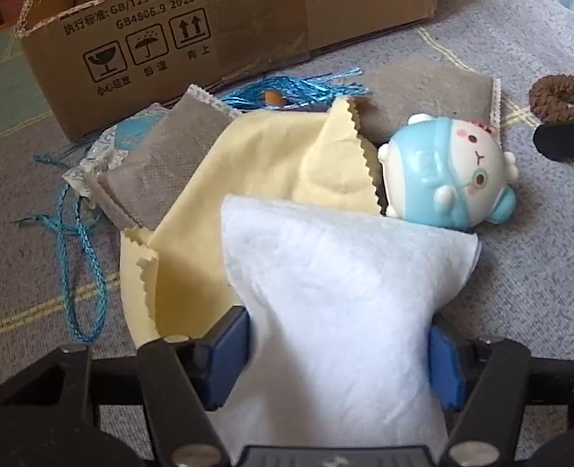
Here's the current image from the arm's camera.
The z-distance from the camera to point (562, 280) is 16 cm.
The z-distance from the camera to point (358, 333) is 13 cm.
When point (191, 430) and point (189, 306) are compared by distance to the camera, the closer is point (191, 430).
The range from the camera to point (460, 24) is 29 cm.
